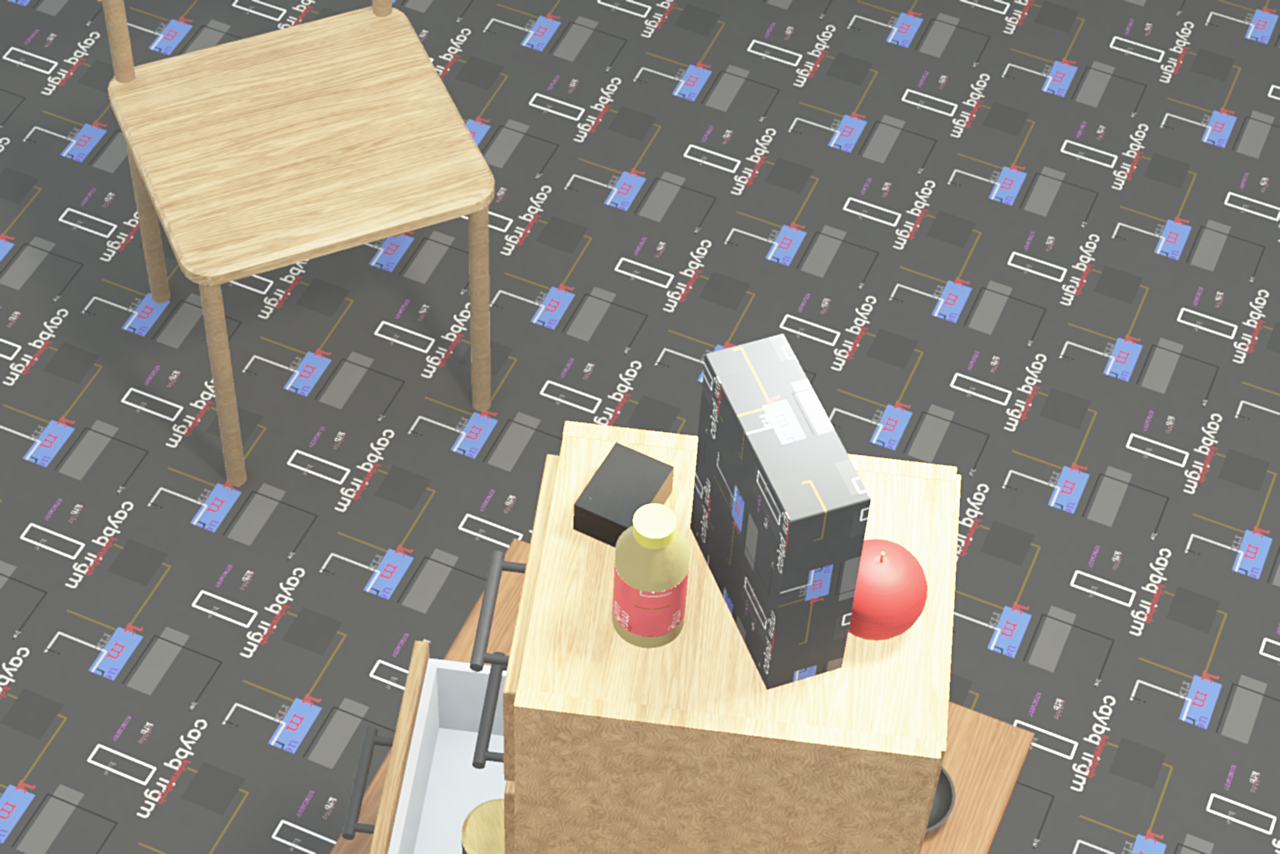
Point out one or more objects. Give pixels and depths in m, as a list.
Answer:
- bottle (650,579): 1.812 m

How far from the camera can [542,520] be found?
1968 mm

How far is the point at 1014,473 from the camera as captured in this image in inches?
148.75

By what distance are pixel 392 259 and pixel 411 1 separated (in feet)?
1.963

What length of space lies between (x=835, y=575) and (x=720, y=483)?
11.8 cm

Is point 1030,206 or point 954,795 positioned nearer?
point 954,795

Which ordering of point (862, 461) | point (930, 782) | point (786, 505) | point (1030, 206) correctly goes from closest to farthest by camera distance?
point (786, 505) → point (930, 782) → point (862, 461) → point (1030, 206)

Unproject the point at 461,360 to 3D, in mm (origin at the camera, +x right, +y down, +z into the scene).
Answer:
(-270, -101, 3876)

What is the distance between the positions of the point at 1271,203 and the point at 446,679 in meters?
2.310

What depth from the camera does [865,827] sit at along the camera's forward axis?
1913 millimetres

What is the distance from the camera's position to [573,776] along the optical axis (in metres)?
1.907

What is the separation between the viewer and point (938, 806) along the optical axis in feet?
8.086

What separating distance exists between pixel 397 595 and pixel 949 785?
130.7 centimetres

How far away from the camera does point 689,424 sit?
381.4 centimetres

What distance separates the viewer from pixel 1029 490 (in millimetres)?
3759

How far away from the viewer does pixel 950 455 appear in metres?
3.795

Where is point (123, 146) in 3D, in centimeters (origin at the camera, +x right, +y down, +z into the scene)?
(-83.3, -45.2, 413.5)

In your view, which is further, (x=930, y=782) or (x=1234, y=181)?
(x=1234, y=181)
